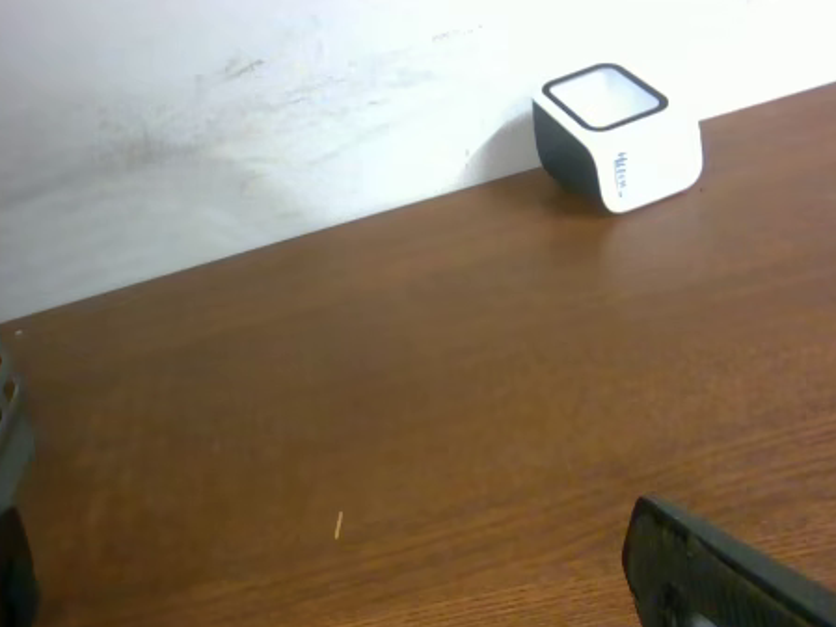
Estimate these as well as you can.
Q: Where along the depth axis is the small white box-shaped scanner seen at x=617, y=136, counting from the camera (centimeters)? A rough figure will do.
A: 46 cm.
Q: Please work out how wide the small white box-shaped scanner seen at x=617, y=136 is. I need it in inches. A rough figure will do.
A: 5 in.
